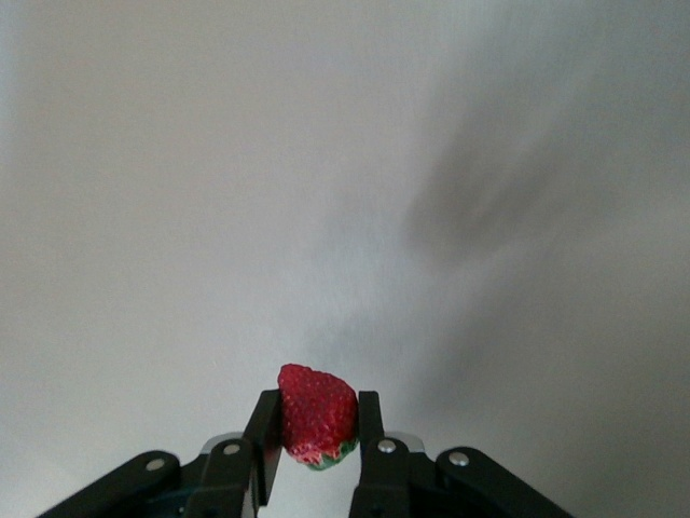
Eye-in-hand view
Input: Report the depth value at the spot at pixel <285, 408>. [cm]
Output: 14.9
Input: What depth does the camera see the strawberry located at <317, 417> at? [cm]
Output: 14.4
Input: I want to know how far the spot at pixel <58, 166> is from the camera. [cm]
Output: 26.6
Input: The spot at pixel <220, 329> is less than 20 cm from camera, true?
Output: no
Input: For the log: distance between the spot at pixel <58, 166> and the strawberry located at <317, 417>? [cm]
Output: 24.3
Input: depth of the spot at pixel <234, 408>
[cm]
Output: 29.9
